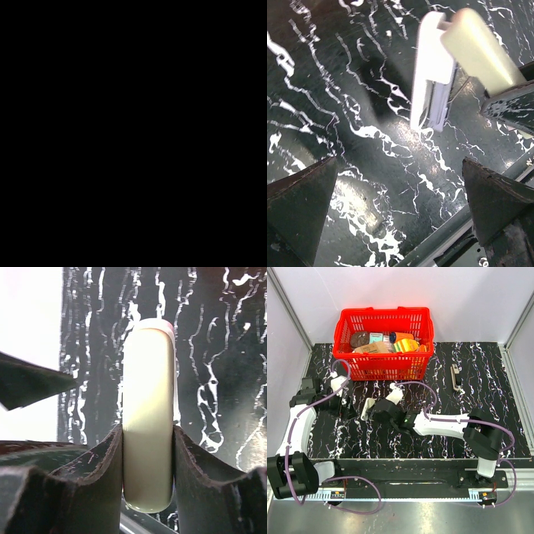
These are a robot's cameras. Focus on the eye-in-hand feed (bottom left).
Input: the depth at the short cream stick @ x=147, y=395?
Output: 12.2 cm.
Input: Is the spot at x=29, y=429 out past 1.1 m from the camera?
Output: No.
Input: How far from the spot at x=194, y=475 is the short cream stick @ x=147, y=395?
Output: 5.8 cm.
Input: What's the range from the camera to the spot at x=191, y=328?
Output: 26.5 cm.
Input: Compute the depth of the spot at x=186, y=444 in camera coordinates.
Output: 10.4 cm.
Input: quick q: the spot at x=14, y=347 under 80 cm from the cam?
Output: Yes.
